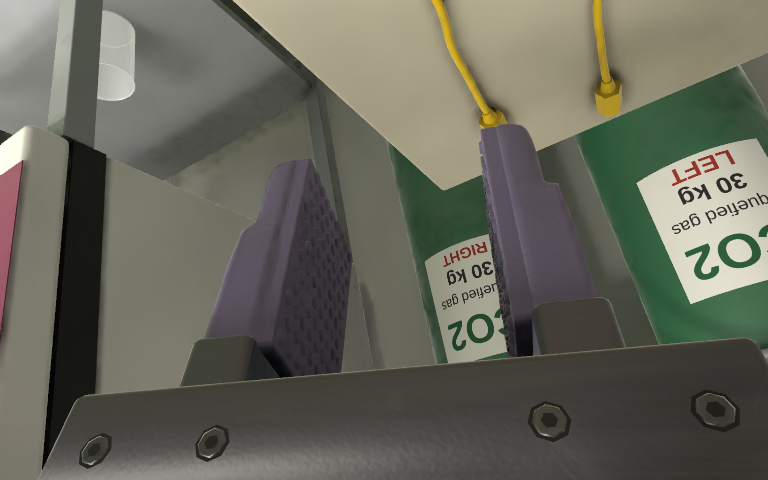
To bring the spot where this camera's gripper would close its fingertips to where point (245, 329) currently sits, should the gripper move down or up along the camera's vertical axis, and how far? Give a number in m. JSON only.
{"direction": "down", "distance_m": 0.025}

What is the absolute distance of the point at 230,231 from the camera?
2.379 ft

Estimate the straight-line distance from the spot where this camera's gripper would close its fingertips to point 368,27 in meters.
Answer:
0.13

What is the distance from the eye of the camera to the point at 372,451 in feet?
0.20

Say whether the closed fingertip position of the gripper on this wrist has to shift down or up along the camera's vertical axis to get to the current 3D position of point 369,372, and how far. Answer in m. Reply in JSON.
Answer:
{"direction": "down", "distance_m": 0.028}

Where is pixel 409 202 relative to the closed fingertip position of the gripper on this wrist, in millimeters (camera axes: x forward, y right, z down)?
(665, 34, -49)

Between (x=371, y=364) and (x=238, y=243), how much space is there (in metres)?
0.87

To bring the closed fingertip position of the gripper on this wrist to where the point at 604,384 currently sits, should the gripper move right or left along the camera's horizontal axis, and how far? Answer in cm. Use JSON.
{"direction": "right", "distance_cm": 2.0}

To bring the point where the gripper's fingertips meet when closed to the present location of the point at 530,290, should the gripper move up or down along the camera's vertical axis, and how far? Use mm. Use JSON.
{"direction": "down", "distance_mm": 18}

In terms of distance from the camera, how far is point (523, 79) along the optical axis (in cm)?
28.5

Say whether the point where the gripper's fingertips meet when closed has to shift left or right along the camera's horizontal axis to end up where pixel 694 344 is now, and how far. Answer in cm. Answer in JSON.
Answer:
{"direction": "right", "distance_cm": 3.2}

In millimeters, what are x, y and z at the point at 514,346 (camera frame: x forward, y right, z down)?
(87, 22, 18)

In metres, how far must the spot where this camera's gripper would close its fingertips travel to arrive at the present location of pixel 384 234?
0.96

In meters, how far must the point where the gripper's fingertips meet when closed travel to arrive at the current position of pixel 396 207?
0.97

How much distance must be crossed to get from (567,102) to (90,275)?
0.47m

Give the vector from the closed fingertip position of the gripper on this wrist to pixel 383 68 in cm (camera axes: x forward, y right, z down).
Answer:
(12.6, -0.6, -7.7)

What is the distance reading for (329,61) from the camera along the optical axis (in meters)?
0.25

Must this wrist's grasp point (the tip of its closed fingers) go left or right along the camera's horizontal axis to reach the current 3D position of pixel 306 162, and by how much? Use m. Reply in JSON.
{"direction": "left", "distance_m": 0.025}

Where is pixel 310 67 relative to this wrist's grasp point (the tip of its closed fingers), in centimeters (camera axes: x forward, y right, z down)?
(11.7, -4.2, -7.4)

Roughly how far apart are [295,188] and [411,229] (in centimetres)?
68.2
